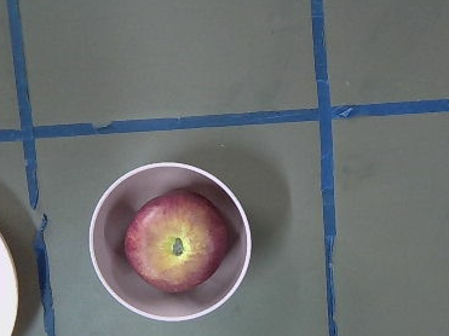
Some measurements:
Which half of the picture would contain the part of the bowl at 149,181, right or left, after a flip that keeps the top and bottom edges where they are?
right
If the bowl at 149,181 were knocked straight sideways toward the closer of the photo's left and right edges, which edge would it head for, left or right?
left
